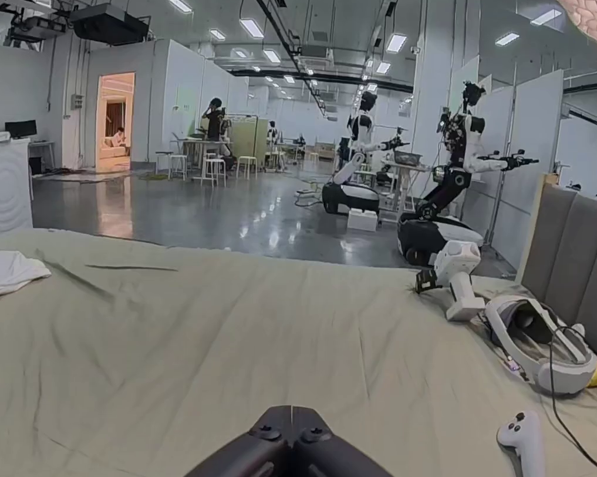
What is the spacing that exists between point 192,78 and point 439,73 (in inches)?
202.59

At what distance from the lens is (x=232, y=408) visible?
0.406m

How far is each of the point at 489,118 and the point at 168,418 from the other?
4.103m

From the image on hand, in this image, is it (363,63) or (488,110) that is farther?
(363,63)

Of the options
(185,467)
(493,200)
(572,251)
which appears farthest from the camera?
(493,200)

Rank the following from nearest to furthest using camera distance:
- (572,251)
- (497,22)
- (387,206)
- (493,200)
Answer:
(572,251) → (493,200) → (387,206) → (497,22)

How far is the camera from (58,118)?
18.700 feet

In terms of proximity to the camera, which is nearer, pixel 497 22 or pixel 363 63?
pixel 497 22

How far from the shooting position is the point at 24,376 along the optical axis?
368mm

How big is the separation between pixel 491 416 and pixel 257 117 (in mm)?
7052

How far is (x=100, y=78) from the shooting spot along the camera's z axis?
609.3 cm

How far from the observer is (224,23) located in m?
6.541

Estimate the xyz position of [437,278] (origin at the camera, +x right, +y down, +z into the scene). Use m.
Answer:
(0.361, 0.100, 0.816)

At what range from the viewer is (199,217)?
345.2 cm

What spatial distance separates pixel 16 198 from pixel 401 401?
2.946 metres

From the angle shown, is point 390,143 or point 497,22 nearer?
point 390,143

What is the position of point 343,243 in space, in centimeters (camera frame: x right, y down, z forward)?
(39.8, 4.0, 295.8)

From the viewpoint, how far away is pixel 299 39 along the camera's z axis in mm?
7010

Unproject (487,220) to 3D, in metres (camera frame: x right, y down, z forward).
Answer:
(2.031, -0.218, 3.229)

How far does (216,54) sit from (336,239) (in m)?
6.311

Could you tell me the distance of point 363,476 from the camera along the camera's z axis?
0.064 meters

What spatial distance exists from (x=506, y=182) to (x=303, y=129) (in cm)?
482.9

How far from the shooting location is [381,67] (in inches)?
259.25
